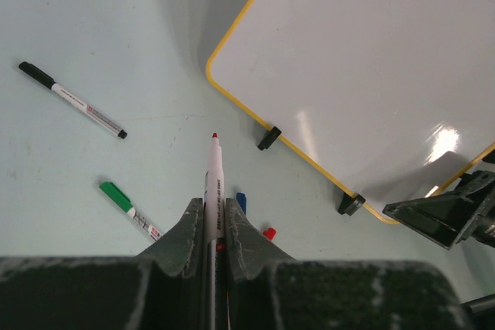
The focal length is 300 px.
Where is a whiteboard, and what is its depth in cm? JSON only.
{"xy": [376, 76], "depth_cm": 37.4}
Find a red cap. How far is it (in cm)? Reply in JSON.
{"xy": [272, 231], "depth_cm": 38.4}
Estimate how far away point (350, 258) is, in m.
0.419
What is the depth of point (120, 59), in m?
0.392
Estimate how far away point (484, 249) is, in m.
0.514
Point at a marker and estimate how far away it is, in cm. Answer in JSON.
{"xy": [28, 67], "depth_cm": 34.0}
